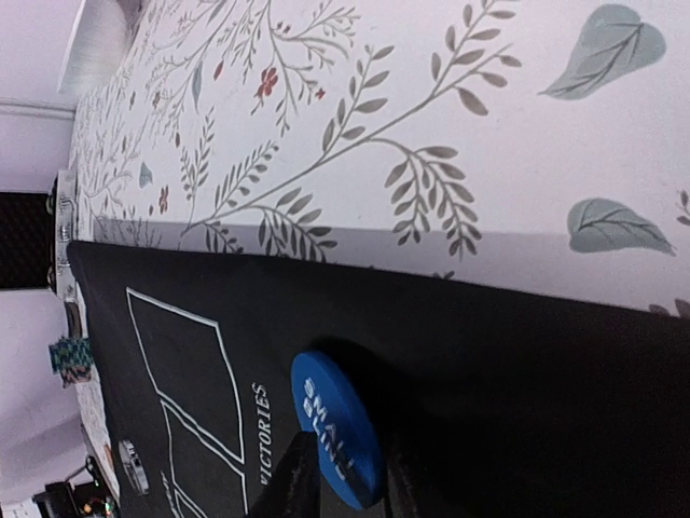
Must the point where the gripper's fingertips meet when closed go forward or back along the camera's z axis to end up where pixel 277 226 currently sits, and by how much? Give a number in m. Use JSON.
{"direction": "forward", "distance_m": 0.033}

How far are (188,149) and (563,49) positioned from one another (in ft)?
0.570

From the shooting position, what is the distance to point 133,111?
25.6cm

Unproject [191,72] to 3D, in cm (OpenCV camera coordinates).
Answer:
(-8.9, -10.5, 17.9)

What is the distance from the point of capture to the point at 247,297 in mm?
124

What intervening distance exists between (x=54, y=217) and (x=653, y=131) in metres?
0.759

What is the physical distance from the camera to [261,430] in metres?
0.132

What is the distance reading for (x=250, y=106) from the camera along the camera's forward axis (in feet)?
0.452

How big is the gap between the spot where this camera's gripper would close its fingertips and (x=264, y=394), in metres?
0.047

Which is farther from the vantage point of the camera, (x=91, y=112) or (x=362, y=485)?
(x=91, y=112)

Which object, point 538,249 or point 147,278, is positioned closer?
point 538,249

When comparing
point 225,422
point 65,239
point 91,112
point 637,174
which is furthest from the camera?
point 65,239

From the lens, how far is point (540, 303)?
6.5 cm

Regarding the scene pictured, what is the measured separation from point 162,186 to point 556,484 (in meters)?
0.229

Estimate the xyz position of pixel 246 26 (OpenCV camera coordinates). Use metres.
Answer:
(-0.047, -0.106, 0.143)

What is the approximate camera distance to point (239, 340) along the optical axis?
0.432ft

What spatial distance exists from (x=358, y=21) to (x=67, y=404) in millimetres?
965

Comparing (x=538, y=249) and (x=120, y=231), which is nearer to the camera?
(x=538, y=249)

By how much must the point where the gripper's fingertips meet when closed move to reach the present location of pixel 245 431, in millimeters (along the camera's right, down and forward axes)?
(-44, 21, 47)

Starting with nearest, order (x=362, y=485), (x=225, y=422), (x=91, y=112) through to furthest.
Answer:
1. (x=362, y=485)
2. (x=225, y=422)
3. (x=91, y=112)

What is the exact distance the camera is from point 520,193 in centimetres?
7.3

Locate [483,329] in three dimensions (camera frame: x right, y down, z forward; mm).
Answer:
(28, 15, 72)

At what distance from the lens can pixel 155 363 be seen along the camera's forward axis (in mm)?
193

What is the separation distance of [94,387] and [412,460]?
542 mm

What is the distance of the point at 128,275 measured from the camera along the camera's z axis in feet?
0.633

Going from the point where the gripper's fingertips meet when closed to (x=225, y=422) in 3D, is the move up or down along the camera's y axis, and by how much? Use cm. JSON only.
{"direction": "down", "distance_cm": 2.3}

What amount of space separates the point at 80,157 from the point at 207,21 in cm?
44.9
